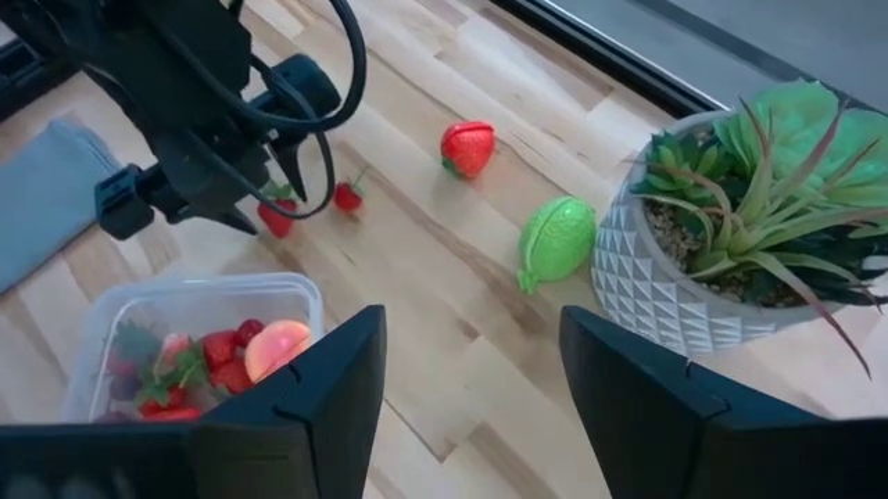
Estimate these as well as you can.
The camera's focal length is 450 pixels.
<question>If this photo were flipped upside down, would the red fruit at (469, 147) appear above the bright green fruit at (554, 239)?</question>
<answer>No</answer>
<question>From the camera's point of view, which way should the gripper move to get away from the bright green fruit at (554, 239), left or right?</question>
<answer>Left</answer>
